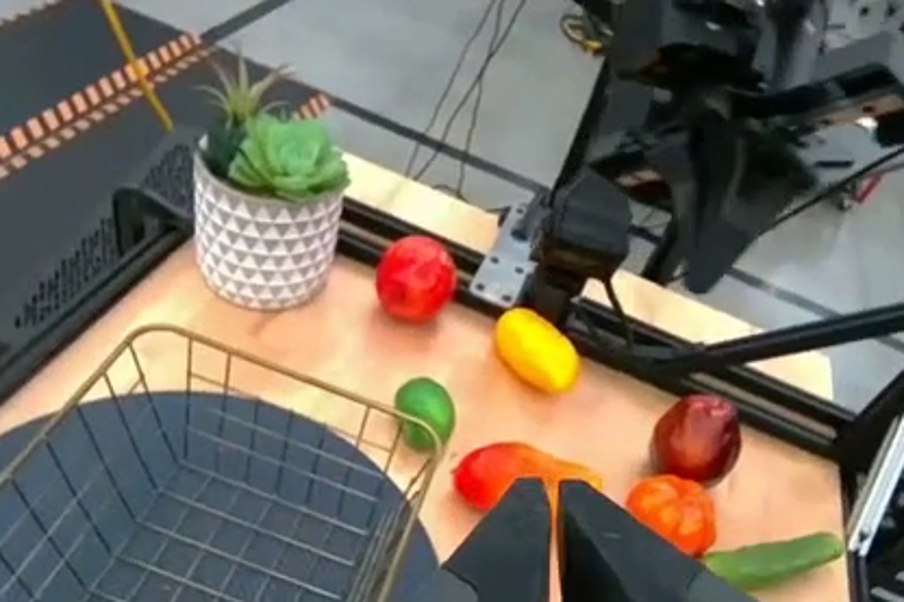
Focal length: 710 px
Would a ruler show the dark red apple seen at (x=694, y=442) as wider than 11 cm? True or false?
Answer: false
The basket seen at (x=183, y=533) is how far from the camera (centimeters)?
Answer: Around 51.0 cm.
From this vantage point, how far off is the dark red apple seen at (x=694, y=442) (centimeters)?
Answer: The dark red apple seen at (x=694, y=442) sits about 62.3 cm away.
